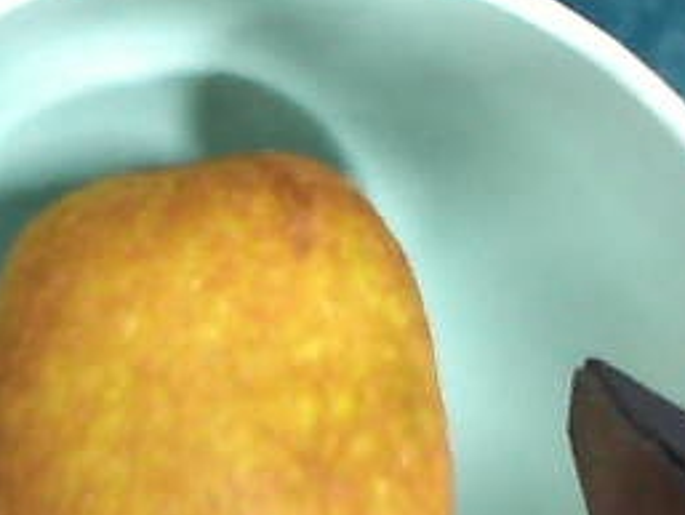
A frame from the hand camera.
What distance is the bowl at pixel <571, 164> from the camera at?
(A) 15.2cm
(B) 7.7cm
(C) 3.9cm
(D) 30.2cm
A

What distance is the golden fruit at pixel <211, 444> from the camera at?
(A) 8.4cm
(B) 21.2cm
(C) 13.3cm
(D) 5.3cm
C

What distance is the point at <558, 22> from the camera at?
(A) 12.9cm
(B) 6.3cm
A

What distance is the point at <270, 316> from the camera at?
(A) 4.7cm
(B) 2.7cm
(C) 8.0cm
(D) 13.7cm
D

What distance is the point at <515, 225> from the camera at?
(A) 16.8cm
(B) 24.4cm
A

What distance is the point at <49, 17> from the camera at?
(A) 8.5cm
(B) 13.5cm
B

